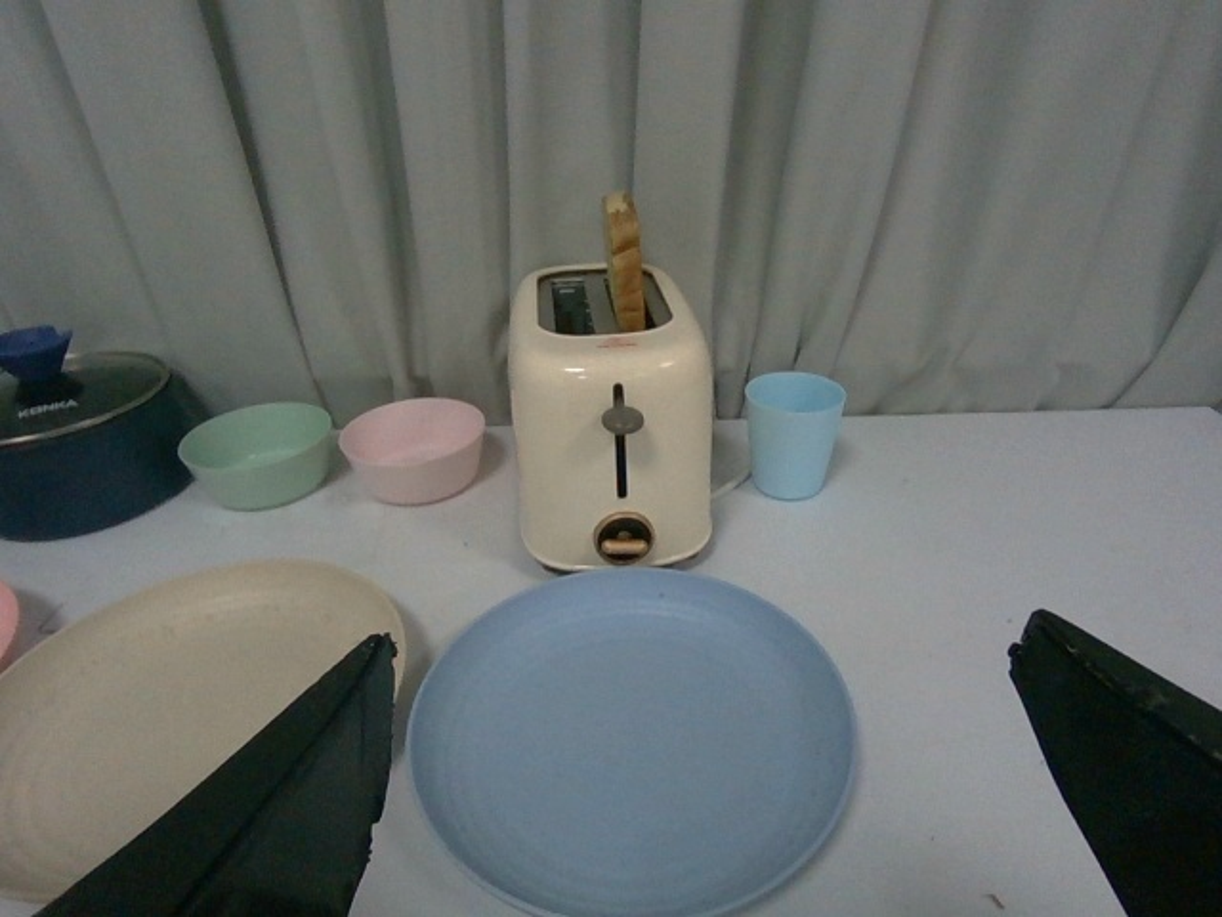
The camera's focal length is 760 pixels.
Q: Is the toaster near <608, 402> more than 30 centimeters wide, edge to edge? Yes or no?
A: no
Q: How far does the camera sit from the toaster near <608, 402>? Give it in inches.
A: 17.9 inches
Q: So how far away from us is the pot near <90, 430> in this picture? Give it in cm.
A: 55.2 centimeters
